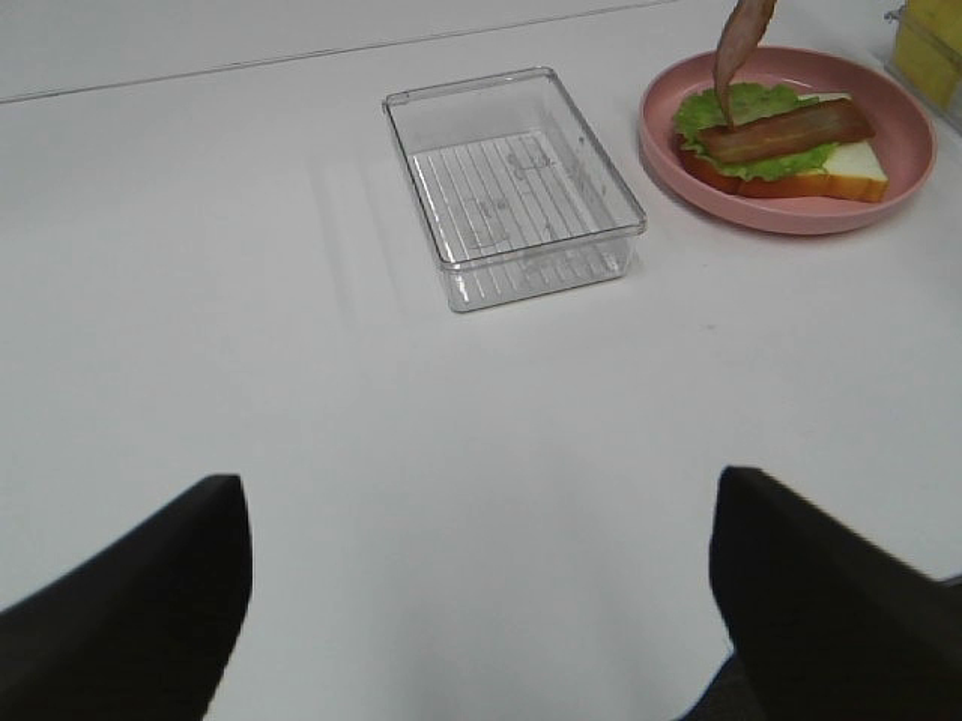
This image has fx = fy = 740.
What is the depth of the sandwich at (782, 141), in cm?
51.5
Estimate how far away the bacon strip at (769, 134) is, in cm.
54.7
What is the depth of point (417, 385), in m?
0.437
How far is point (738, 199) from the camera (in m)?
0.499
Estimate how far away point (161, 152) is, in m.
0.587
